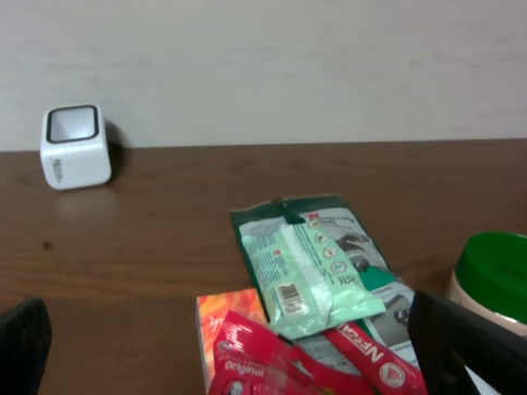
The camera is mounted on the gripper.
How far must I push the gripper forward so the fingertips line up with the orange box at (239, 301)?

about 14.9 cm

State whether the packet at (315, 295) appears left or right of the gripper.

right

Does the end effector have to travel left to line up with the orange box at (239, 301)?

no

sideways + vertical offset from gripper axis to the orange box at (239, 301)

right 1.2 cm; down 12.1 cm

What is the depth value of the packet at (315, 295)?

about 25.9 cm

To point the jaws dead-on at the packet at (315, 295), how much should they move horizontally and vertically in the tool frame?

right 6.7 cm; down 10.3 cm

